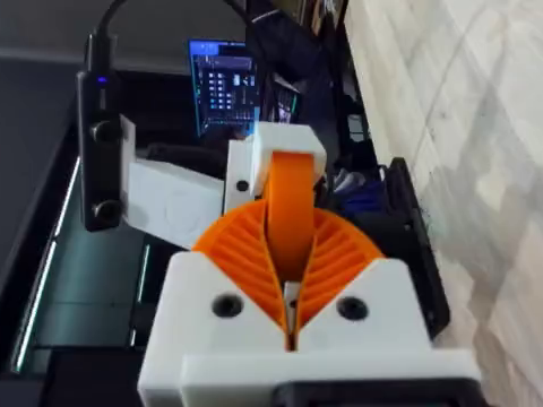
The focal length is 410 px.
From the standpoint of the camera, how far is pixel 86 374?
4.924 ft

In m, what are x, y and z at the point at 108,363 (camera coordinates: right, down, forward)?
(-0.601, 0.590, 1.540)

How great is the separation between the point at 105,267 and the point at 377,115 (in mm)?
3372

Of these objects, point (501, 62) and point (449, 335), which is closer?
point (501, 62)

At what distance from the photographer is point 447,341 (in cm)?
36.3

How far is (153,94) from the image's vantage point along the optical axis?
3966mm

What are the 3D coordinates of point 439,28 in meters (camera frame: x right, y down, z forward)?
(0.167, -0.174, 0.406)

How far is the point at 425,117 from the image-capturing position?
0.426 metres

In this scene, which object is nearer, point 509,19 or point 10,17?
point 509,19

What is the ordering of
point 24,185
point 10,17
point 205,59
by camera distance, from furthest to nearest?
point 10,17, point 24,185, point 205,59

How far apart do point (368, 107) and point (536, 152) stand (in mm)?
380

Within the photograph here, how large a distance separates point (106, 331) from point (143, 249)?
2.396 feet

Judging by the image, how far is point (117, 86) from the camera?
30.5 cm

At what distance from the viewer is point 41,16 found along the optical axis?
3235mm

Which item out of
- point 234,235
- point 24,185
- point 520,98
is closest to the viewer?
point 234,235

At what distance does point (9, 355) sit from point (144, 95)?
243.2 centimetres

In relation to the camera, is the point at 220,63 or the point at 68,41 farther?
the point at 68,41

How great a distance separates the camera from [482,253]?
12.47 inches

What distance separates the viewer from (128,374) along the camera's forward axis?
153.3 centimetres

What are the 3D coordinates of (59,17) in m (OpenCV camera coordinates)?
(-1.661, -1.460, 3.240)

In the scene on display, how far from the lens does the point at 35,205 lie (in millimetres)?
2885

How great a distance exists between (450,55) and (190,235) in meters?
0.287

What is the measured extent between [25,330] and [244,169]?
3.040m
